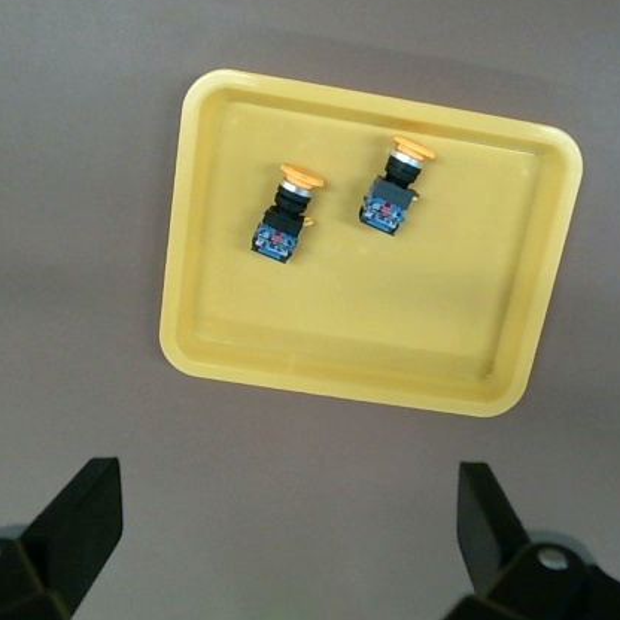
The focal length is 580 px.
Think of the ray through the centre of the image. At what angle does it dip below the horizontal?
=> approx. 72 degrees
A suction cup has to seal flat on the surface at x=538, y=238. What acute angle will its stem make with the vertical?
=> approx. 67 degrees
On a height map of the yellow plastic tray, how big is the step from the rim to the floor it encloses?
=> approx. 1.1 inches
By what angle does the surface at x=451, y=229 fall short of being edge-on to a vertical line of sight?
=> approx. 89 degrees
